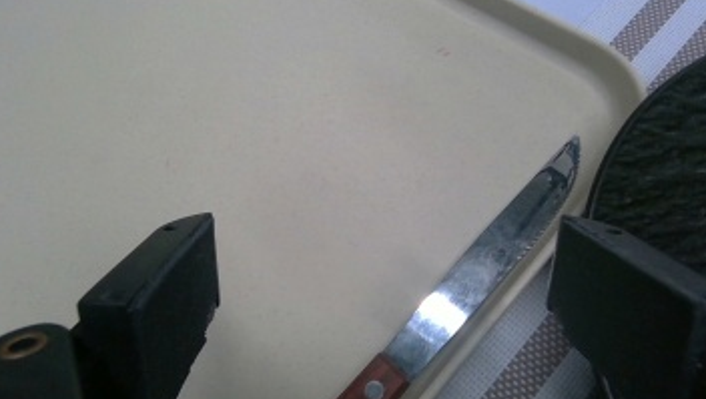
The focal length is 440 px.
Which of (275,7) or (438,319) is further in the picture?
(275,7)

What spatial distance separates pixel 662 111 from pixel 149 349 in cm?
16.4

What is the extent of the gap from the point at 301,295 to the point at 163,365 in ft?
0.278

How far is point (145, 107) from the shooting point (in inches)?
7.85

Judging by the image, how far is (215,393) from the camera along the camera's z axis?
144 mm

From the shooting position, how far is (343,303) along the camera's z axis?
152 mm

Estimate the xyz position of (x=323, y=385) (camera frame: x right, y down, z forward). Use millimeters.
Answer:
(-10, 62, 142)

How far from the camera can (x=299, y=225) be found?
16.6 cm

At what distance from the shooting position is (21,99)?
21.2 centimetres

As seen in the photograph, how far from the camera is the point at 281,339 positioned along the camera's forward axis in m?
0.149

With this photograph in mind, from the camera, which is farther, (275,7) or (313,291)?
(275,7)

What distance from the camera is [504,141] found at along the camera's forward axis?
171 mm

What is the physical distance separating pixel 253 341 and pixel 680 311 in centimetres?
12.3

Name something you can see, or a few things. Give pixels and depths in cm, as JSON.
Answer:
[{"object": "knife", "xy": [460, 311], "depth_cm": 14.2}]

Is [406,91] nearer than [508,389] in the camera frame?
No

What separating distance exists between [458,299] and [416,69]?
10.0 cm

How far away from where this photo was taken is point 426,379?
134mm

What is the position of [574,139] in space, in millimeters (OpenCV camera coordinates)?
(84, -23, 167)
